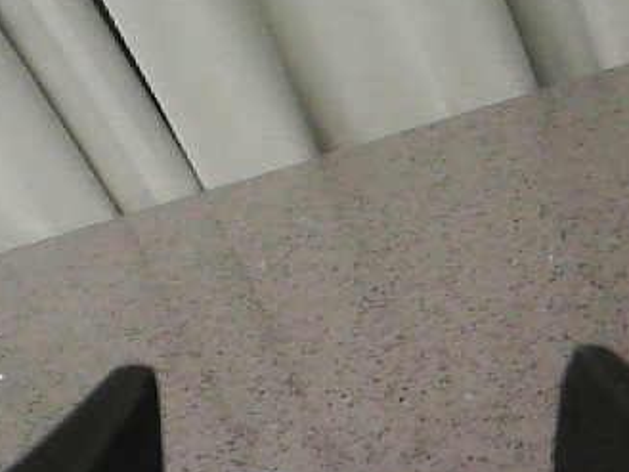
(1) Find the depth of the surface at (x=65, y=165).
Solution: 72.8 cm
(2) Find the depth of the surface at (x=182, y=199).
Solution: 72.5 cm
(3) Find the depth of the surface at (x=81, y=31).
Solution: 65.8 cm
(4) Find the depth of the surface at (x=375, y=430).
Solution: 41.7 cm
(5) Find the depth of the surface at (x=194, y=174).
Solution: 71.7 cm
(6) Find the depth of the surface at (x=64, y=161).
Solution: 72.6 cm
